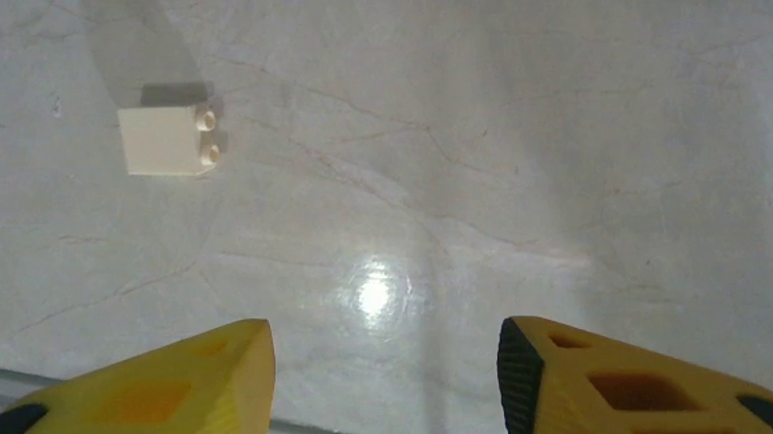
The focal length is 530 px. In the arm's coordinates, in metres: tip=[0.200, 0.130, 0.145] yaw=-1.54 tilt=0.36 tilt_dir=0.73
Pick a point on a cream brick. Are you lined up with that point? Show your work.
Cream brick: at (170, 139)
Spot straight below the gripper: (461, 173)
Gap right in the picture ≈ -0.129 m
Gap up in the picture ≈ 0.014 m
Picture right, in the arm's axes = (cos(yaw), sin(yaw)) = (cos(-1.54), sin(-1.54)) = (0.031, -1.000)
Picture up, in the arm's axes = (-sin(yaw), cos(yaw)) = (1.000, 0.031)
Move = gap right × picture right + gap up × picture up = -0.129 × (0.031, -1.000) + 0.014 × (1.000, 0.031) = (0.010, 0.129) m
New position = tip + move = (0.200, 0.130) + (0.010, 0.129) = (0.210, 0.259) m
Length of the move = √(0.010² + 0.129²) = 0.129 m
Lined up (within 0.02 m)? 0.129 ≥ 0.02, so no
